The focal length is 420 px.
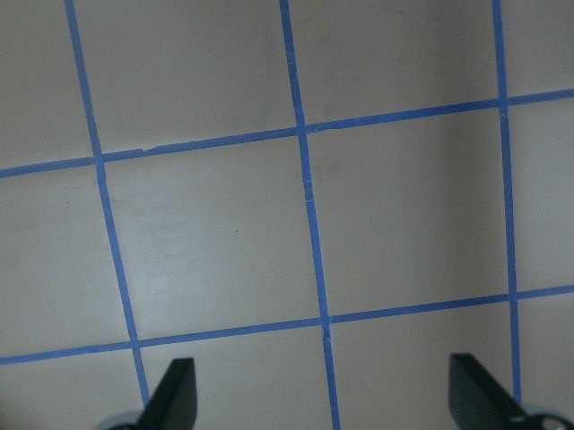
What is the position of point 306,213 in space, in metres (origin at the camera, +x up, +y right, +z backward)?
(0.003, 0.021, -0.495)

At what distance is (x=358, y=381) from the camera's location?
0.522 metres

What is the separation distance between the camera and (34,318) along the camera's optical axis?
0.512 metres

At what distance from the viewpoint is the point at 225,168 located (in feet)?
1.601

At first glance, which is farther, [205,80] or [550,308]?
[550,308]

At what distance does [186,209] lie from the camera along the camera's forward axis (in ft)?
1.623

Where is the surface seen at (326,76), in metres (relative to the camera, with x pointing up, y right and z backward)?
(0.159, 0.043, -0.473)

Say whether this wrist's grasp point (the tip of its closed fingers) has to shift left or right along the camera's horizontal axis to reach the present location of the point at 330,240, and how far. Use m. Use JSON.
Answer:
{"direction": "right", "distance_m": 0.038}

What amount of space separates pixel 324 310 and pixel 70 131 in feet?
1.206

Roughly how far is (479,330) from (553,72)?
0.315 metres

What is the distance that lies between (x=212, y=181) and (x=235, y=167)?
32 mm

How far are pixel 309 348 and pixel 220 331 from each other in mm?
113

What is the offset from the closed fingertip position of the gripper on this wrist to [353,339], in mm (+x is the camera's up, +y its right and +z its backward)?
(-94, 69, -355)

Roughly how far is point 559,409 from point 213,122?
55.9 centimetres

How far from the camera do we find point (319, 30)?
1.528 feet

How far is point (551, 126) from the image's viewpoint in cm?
48.0

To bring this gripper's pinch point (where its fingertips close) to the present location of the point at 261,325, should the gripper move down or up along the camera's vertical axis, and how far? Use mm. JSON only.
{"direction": "down", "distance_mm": 77}

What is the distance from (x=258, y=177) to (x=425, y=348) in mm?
294

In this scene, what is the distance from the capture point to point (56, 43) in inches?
18.47

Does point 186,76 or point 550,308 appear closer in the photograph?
point 186,76

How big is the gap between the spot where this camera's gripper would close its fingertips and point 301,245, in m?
0.340

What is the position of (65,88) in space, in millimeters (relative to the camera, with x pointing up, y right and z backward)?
(147, -255, -476)

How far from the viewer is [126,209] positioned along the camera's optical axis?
19.49 inches

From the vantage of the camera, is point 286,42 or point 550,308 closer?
point 286,42

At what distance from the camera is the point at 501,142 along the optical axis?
0.483 meters
